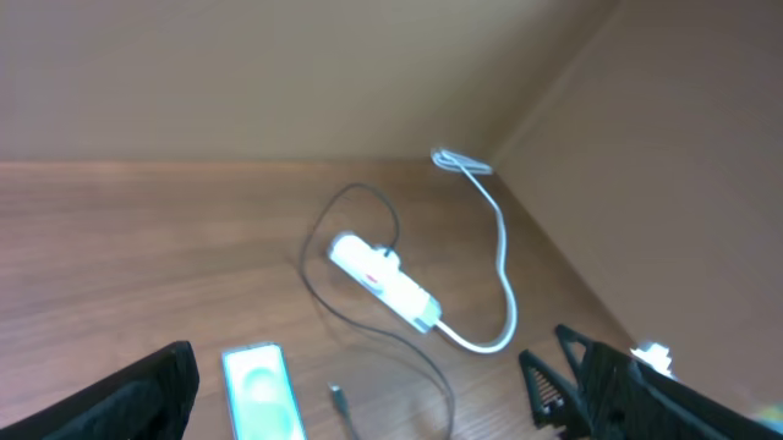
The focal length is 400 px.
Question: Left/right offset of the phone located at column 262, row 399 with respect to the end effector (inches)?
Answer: left 6.0 in

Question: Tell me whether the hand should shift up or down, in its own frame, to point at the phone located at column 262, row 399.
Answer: down

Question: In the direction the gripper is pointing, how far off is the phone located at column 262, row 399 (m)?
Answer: 0.253 m

